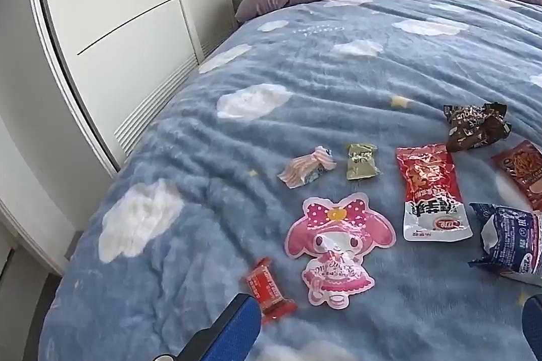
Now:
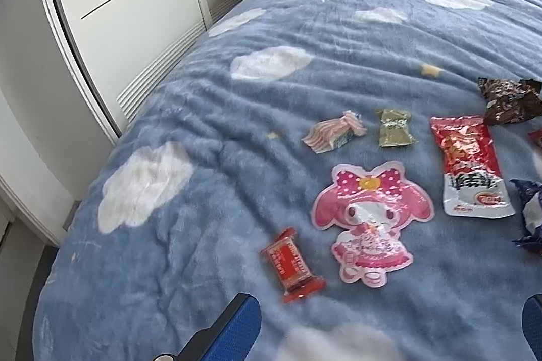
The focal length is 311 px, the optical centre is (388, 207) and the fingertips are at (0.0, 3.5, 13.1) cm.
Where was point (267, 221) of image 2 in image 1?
[247, 251]
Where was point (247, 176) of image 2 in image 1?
[230, 211]
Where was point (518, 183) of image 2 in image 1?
[475, 206]
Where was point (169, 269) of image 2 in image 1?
[163, 296]
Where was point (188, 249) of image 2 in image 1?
[179, 278]
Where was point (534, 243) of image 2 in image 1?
[488, 263]
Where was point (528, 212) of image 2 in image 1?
[485, 234]
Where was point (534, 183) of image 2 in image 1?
[490, 205]
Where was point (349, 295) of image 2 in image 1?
[317, 316]
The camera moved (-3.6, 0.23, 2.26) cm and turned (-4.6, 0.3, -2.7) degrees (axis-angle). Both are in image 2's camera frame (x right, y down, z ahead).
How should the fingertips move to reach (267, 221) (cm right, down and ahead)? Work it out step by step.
In image 1: (247, 251)
Lens distortion: too large to triangulate
Estimated depth: about 27.2 cm
Right of the camera: about -11.2 cm
Down from the camera: about 1.3 cm
From the fingertips = (right, down, depth) - fingertips = (-11.2, 1.3, 27.2) - (0.0, 3.5, 13.1) = (-11.2, -2.2, 14.1) cm
Would the fingertips close on that exact spot? no
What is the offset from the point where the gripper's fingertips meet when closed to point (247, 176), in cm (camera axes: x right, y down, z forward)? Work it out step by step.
In image 1: (230, 211)
Lens distortion: too large to triangulate
Estimated depth: about 30.3 cm
Right of the camera: about -14.9 cm
Down from the camera: about -3.2 cm
From the fingertips = (right, down, depth) - fingertips = (-14.9, -3.2, 30.3) - (0.0, 3.5, 13.1) = (-14.9, -6.7, 17.2) cm
Would the fingertips close on that exact spot? no
